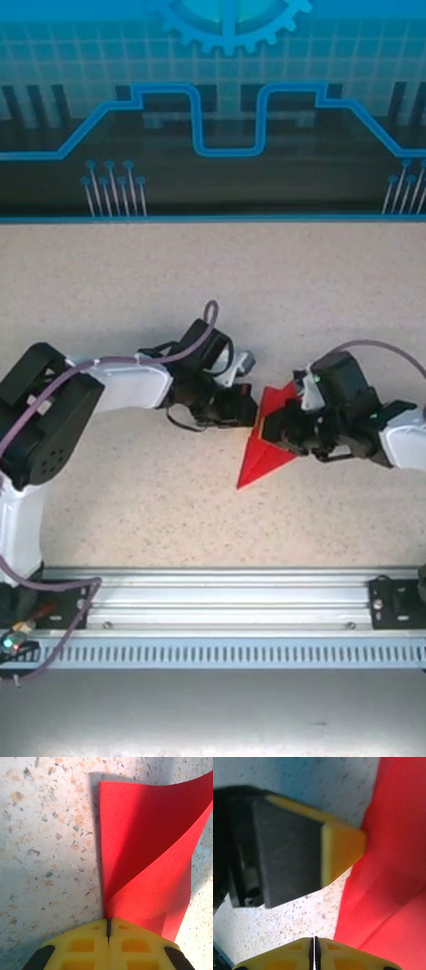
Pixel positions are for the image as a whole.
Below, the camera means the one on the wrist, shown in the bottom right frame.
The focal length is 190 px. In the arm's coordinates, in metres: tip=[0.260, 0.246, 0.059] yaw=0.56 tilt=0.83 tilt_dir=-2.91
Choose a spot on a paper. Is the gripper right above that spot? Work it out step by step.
Paper: pixel (418, 879)
Going straight down, the gripper lands at: (370, 915)
Offset right in the picture ≈ 0.027 m
Offset up in the picture ≈ 0.030 m
Picture right, in the arm's axes = (cos(yaw), sin(yaw)) = (cos(0.56), sin(0.56)) = (0.847, 0.531)
Picture up, in the arm's axes = (-sin(yaw), cos(yaw)) = (-0.531, 0.847)
Move = offset right × picture right + offset up × picture up = 0.027 × (0.847, 0.531) + 0.030 × (-0.531, 0.847) = (0.007, 0.040) m
New position = tip + move = (0.260, 0.246) + (0.007, 0.040) = (0.267, 0.286) m
Length of the move = √(0.007² + 0.040²) = 0.041 m
Lined up (within 0.02 m)? 0.041 ≥ 0.02, so no
